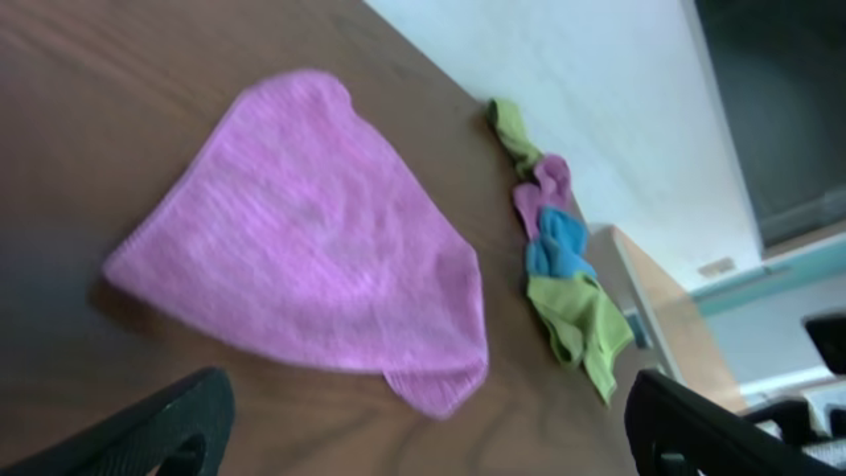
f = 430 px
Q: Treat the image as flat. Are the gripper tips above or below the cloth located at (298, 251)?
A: below
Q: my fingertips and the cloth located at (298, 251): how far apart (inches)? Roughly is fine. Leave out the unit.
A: 8
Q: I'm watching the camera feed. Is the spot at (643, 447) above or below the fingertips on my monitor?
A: below
